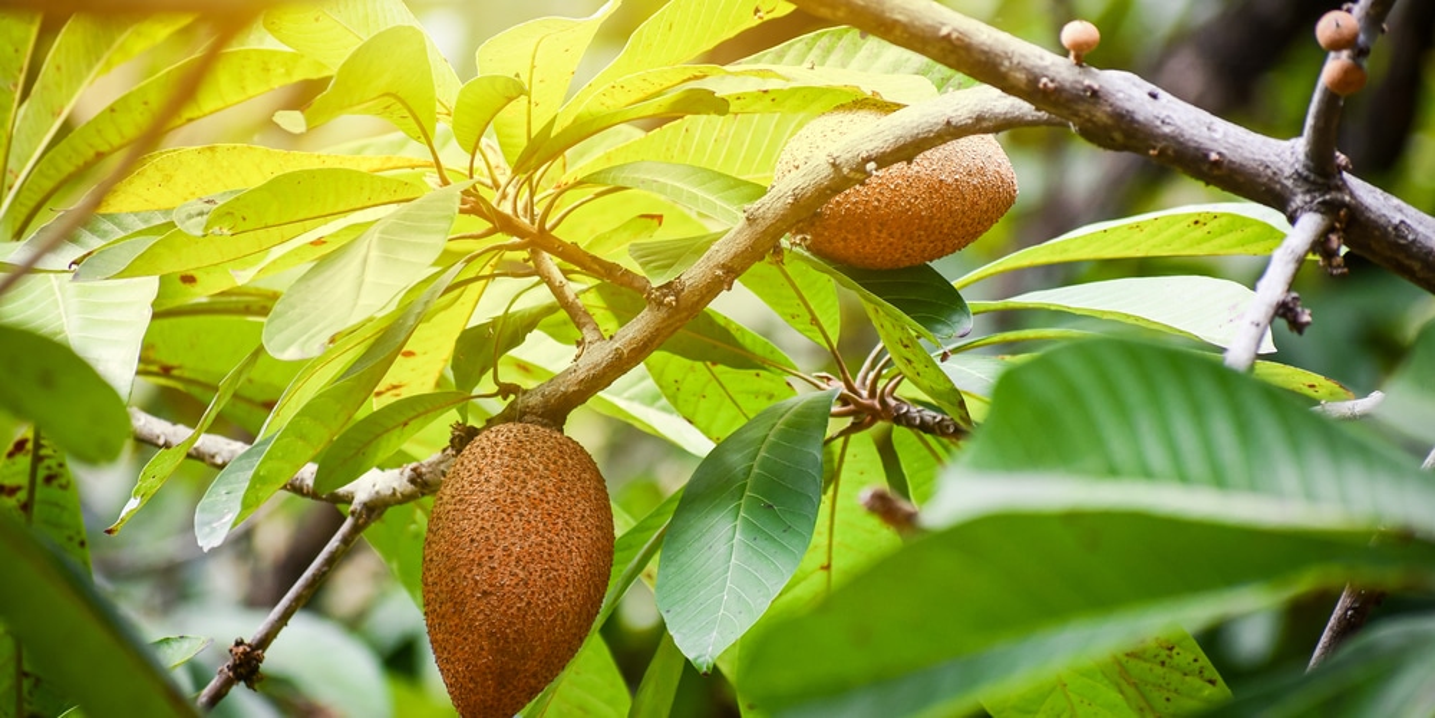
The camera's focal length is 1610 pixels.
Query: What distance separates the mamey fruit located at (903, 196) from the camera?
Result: 82.5 cm
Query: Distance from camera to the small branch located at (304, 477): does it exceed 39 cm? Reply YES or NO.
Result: YES
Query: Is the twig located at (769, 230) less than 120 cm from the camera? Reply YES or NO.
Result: YES
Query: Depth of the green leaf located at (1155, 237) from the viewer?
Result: 88.3 cm
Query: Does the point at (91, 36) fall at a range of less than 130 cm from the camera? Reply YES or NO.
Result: YES
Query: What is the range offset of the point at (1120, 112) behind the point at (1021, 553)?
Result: 24.0 cm
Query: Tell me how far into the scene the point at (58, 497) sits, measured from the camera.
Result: 102.7 cm
